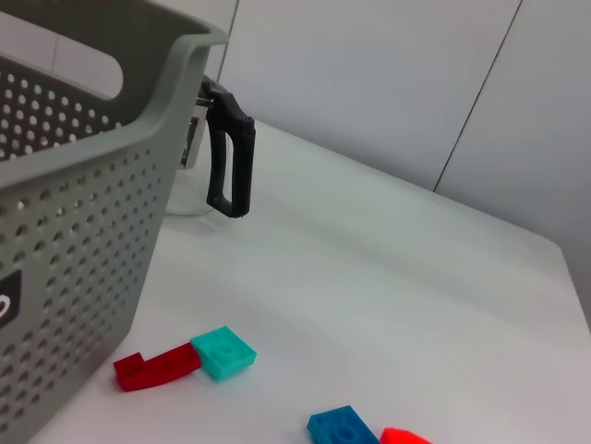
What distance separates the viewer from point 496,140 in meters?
0.83

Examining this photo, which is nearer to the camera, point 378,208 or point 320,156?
point 378,208

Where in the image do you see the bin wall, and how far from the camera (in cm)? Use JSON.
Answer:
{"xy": [84, 213], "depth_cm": 22.5}

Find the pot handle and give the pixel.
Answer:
(228,153)

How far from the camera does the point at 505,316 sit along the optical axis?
560mm

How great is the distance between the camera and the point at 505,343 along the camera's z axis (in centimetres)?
51.1

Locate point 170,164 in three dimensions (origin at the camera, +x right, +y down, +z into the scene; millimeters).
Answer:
(-62, -32, 292)

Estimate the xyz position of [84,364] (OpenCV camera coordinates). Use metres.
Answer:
(-0.104, 0.071, 0.288)

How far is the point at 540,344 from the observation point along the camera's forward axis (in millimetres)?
530

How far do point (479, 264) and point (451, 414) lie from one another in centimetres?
30.1

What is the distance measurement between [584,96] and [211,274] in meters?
0.61

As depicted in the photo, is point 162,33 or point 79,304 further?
point 162,33

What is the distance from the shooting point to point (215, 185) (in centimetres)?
51.3

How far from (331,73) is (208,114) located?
0.41 meters

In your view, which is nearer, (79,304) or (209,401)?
(79,304)

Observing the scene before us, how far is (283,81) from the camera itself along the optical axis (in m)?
0.88

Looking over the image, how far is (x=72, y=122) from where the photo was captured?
351 millimetres

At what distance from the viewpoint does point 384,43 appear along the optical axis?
0.82 m

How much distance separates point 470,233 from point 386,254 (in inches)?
7.86
